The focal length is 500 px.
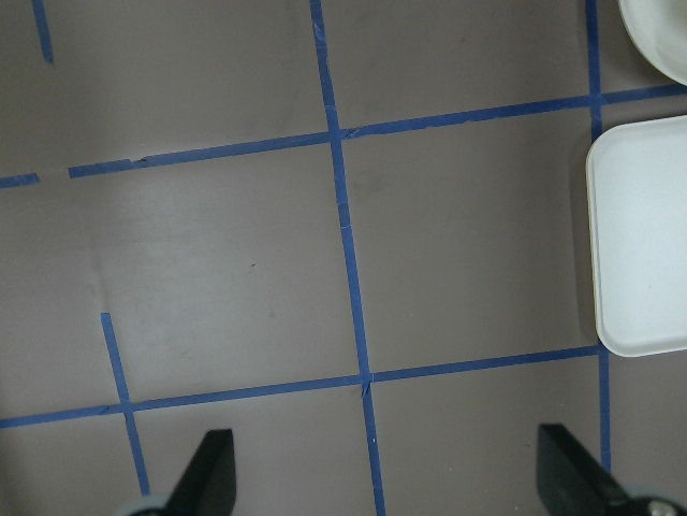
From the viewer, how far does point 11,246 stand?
1.556ft

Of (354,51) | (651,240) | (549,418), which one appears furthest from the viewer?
(549,418)

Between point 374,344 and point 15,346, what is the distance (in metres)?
0.359

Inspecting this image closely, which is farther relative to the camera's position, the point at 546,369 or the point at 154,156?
the point at 546,369

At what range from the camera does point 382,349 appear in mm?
495

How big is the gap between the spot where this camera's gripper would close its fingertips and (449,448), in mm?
394

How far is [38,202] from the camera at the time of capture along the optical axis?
0.466m

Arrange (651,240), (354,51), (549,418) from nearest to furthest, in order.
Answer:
(354,51) → (651,240) → (549,418)

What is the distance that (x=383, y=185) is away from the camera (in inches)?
18.25

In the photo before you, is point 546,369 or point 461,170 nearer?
point 461,170

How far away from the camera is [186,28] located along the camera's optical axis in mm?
437

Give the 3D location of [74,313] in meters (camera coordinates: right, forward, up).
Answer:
(-0.271, 0.487, -0.058)

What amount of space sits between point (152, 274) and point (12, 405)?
0.209 meters

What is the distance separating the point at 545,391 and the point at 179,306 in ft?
1.235

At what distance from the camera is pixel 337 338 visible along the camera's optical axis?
0.493 metres

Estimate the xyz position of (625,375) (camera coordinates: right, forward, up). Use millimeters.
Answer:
(278, 499, -122)

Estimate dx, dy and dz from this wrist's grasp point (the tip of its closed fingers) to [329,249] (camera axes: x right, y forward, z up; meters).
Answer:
(-0.031, 0.316, 0.064)

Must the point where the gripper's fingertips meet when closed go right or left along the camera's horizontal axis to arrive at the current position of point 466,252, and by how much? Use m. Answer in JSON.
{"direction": "right", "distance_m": 0.101}

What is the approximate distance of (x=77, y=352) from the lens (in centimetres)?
49.5

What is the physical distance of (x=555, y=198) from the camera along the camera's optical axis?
465 millimetres

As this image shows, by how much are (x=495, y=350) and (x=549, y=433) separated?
37.0 centimetres

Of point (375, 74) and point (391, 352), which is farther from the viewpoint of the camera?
point (391, 352)

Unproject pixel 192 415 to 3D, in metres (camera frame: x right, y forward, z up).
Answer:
(-0.161, 0.509, -0.165)

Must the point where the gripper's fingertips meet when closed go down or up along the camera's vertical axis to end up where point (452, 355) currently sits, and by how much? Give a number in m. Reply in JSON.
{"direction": "down", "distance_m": 0.040}

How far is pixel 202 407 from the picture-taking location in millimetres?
507

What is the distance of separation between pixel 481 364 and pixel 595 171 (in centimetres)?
21.4

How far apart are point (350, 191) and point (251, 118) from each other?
0.112 m
